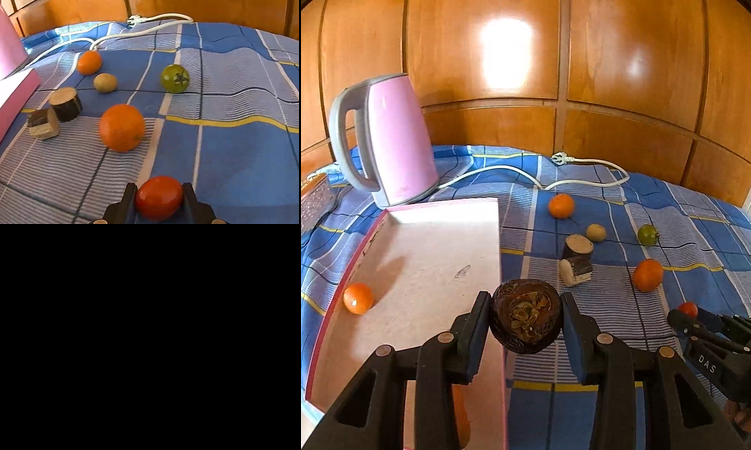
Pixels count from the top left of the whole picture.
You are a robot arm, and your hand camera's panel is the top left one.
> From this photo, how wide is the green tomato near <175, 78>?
approx. 0.033 m
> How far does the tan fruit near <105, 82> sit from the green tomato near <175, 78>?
approx. 0.085 m
